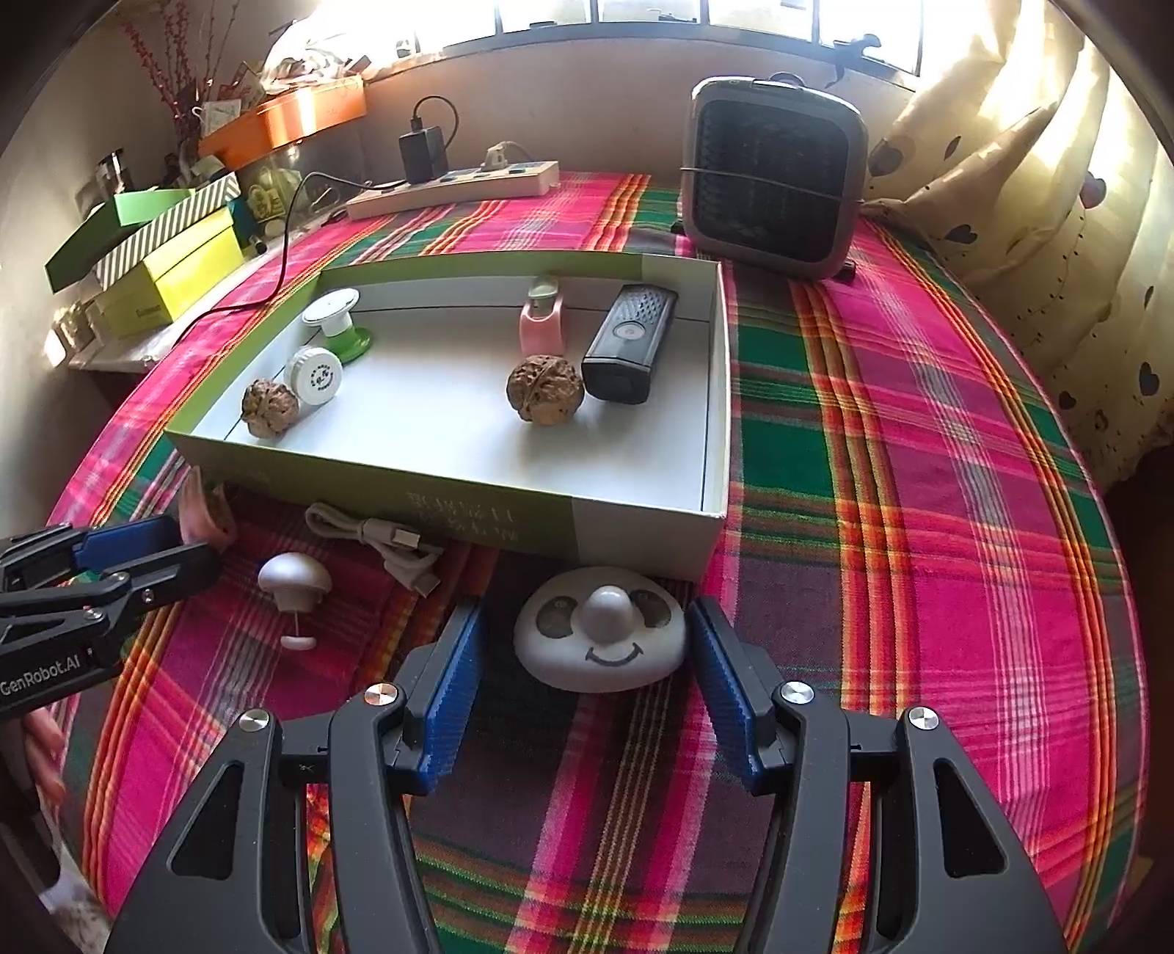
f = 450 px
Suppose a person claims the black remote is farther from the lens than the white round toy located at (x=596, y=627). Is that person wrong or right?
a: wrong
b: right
b: right
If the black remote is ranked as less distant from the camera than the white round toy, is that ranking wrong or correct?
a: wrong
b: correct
a: wrong
